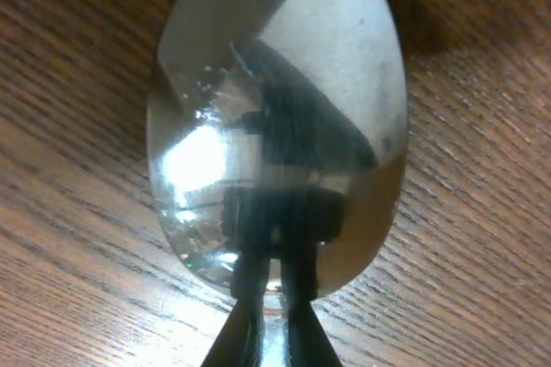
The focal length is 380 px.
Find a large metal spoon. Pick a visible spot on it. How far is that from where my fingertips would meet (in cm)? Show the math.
Where the fingertips would meet: at (268, 315), depth ~ 9.5 cm
Large metal spoon: at (277, 104), depth ~ 6.7 cm
Ahead = object depth - fingertip depth = 6.7 - 9.5 = -2.8 cm
Right of the fingertips ~ 0.2 cm
Down from the fingertips ~ -4.7 cm
Straight-line distance = sqrt(ahead**2 + right**2 + down**2) = sqrt((-2.8)**2 + 0.2**2 + (-4.7)**2) = 5.5 cm
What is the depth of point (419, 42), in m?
0.065
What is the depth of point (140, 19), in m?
0.064
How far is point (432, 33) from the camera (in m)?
0.064
